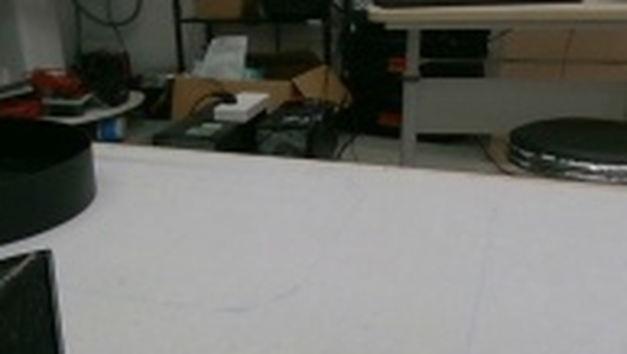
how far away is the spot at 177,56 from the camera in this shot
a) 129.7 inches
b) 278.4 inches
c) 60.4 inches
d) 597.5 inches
a)
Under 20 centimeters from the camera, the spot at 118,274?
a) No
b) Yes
a)
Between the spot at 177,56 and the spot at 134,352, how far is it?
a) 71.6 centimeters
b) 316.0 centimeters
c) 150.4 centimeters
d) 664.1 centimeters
b)
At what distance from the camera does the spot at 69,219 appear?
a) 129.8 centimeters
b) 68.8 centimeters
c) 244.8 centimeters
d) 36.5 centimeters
d)
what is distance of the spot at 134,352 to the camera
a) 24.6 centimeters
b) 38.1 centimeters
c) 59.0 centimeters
a)
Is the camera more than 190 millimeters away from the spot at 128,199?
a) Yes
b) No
a)
